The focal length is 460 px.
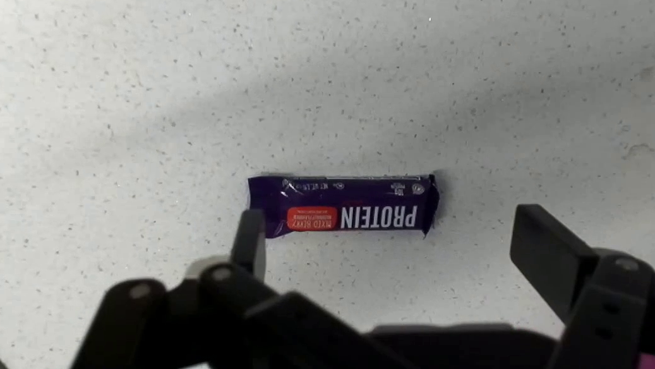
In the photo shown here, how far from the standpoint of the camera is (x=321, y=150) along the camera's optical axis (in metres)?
0.328

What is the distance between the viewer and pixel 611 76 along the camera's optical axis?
0.348 m

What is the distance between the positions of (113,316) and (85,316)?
0.295 metres

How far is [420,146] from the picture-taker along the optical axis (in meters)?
0.342

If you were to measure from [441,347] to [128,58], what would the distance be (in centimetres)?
26.3

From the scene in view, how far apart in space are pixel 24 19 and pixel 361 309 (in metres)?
0.316

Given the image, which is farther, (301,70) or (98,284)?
(98,284)

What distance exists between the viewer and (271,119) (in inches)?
12.32

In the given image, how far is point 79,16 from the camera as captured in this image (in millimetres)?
266

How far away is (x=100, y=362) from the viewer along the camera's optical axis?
0.269 feet

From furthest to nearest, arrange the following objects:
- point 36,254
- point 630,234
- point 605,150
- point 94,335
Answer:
point 630,234
point 605,150
point 36,254
point 94,335

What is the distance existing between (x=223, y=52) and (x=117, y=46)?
0.213ft

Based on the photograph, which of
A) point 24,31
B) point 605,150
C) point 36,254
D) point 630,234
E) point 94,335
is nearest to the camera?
point 94,335

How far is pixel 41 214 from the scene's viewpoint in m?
0.308

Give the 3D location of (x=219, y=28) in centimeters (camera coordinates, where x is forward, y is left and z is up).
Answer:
(28.4, 6.8, 9.8)

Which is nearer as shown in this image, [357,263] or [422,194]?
[422,194]

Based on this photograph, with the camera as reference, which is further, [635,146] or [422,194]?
[635,146]

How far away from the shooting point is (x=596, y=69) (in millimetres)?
343

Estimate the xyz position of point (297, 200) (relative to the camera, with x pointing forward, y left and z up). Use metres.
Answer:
(0.323, 0.021, -0.011)

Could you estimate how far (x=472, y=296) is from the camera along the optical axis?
404 millimetres

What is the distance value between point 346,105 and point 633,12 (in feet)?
0.694

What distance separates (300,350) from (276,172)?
25.1 cm

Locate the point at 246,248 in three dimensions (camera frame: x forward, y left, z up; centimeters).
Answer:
(12.9, 2.3, -1.8)
